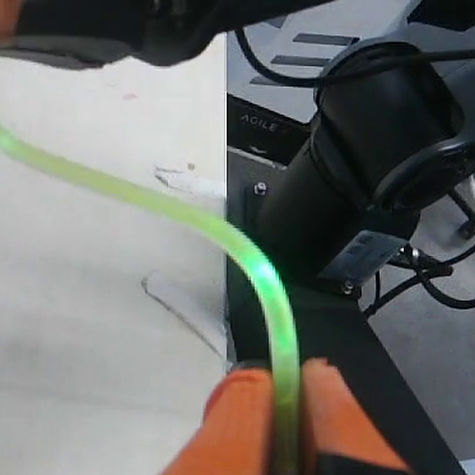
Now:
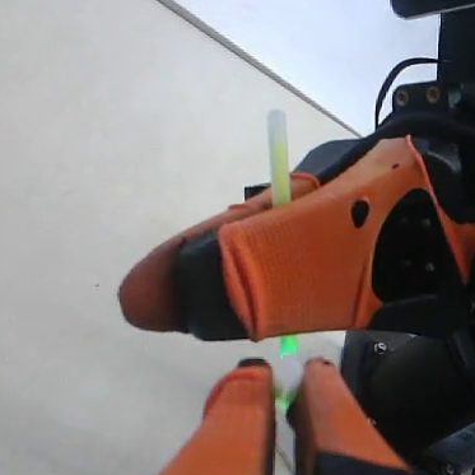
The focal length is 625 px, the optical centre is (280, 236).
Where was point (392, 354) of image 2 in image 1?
[271, 191]
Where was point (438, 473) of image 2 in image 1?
[339, 291]
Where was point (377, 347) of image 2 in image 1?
[257, 188]
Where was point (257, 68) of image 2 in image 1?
out of view
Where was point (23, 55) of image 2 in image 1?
out of view
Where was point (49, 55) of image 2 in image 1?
out of view
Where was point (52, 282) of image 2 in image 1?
out of view
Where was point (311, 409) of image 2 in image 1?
on the gripper
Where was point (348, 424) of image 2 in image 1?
on the gripper
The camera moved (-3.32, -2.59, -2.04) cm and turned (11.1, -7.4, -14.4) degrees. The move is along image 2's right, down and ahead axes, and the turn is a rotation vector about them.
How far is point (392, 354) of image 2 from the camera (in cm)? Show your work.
Match in image 1: (271, 191)
Lens distortion: small
Corrected for the turn = (271, 191) rotated by (-11.1, 7.4, 14.4) degrees = (348, 321)
Parallax in x = 348 - 392 = -44 px
Pixels from centre = 348 - 280 = 68 px
Depth = (focal length · move right - pixels from centre · move ahead) / parallax = (625 · (-3.32) - 68 · (-2.04)) / (-44) = (-2075 - (-138.72)) / (-44) = -1936.28 / (-44) = 44.0 cm
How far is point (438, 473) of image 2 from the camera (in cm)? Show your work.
Match in image 1: (339, 291)
Lens distortion: small
Corrected for the turn = (339, 291) rotated by (-11.1, 7.4, 14.4) degrees = (393, 442)
Parallax in x = 393 - 438 = -45 px
Pixels from centre = 393 - 280 = 113 px
Depth = (focal length · move right - pixels from centre · move ahead) / parallax = (625 · (-3.32) - 113 · (-2.04)) / (-45) = (-2075 - (-230.52)) / (-45) = -1844.48 / (-45) = 41.0 cm
